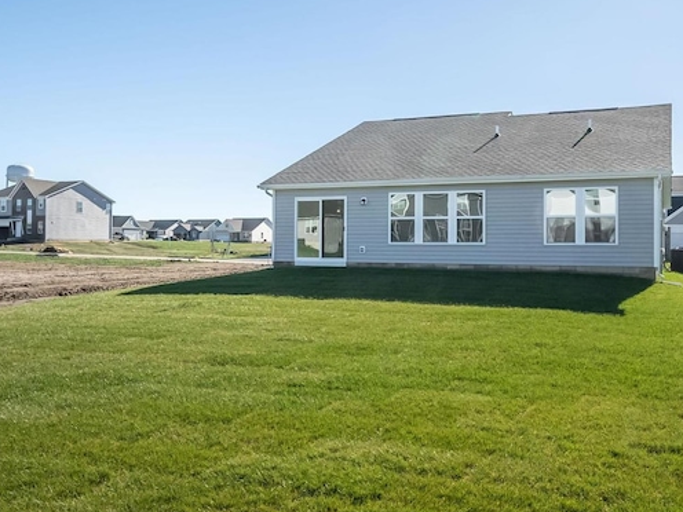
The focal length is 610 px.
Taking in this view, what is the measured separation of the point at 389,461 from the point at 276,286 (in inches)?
412

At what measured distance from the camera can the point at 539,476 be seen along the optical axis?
3697 millimetres

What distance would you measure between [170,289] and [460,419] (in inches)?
436

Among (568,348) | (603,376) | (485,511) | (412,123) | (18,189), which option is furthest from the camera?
(18,189)

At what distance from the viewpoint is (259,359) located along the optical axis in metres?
6.98

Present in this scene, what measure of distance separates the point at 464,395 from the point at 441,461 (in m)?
1.58

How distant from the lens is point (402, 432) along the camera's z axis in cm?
450

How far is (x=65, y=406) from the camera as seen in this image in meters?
5.33

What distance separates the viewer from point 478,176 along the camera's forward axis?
53.4 feet

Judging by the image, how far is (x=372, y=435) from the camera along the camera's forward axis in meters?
4.46

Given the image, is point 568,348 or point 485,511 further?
point 568,348

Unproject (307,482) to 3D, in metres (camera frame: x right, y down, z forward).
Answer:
(-0.20, 1.37, 3.67)

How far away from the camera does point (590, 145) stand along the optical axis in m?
16.6

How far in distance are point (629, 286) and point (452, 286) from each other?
4.00 metres

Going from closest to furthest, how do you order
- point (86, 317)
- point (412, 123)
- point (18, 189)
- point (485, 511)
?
point (485, 511) → point (86, 317) → point (412, 123) → point (18, 189)

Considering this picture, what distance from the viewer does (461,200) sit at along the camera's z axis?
661 inches

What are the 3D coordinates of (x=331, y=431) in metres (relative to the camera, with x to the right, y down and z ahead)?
(-0.08, 1.31, 4.55)

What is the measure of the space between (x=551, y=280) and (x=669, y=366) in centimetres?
783

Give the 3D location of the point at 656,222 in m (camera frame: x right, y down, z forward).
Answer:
(7.82, -0.84, 14.82)

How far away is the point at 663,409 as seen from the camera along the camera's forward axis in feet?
16.5

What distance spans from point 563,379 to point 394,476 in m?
2.91

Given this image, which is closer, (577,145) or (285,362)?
(285,362)

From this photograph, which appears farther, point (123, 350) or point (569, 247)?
point (569, 247)
